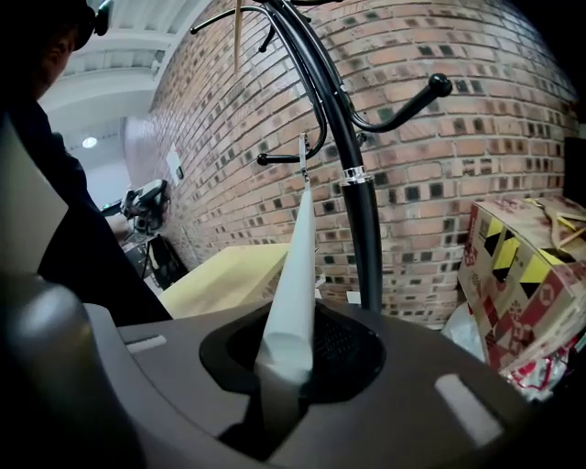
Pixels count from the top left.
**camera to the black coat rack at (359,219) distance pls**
7.5 inches

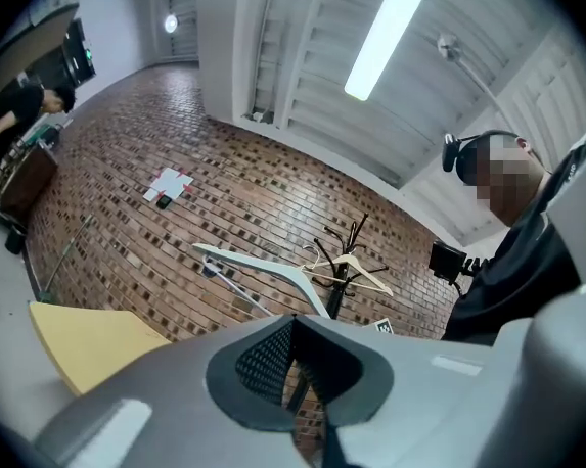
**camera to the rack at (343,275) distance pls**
26.7 inches

